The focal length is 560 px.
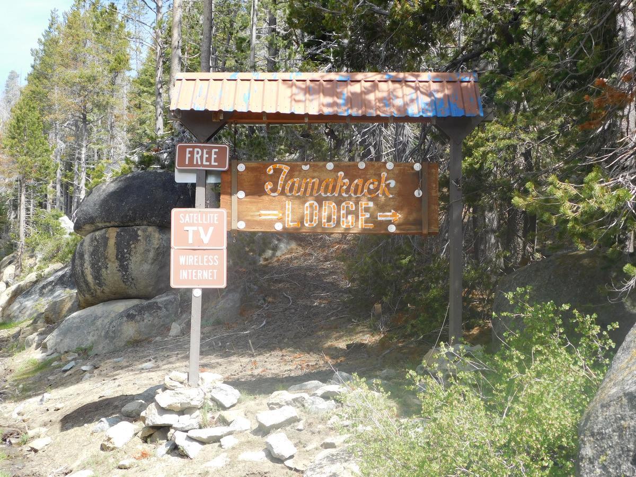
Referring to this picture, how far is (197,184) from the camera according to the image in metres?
7.06

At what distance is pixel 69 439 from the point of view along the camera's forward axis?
7254 mm

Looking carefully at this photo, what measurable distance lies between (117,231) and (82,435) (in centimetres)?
652

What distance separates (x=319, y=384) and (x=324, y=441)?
1.52 meters

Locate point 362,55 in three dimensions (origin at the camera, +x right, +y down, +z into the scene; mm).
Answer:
(805, -3292, 10102)

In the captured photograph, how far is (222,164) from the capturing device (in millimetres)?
6965

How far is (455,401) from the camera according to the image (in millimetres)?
3861

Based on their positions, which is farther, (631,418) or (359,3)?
(359,3)

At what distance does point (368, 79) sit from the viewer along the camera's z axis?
23.3 feet

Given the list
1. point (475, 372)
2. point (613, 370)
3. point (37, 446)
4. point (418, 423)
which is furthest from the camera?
point (37, 446)

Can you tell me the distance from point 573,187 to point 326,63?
22.6 ft

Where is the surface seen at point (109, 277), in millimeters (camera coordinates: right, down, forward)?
(-4784, 896, 12922)

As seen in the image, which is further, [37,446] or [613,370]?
[37,446]

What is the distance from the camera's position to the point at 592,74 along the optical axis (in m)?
6.48

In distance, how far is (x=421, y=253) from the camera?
370 inches

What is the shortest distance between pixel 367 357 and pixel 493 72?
15.0 ft

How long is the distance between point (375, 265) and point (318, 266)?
4806 millimetres

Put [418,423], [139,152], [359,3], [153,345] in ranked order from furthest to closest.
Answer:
[139,152]
[153,345]
[359,3]
[418,423]

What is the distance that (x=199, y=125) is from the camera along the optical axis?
23.3ft

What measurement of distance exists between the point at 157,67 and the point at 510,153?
15.7 meters

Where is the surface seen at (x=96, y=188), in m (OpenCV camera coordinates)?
(-5.31, -1.20, 13.46)

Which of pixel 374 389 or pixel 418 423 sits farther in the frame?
pixel 374 389

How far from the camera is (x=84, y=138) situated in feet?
106
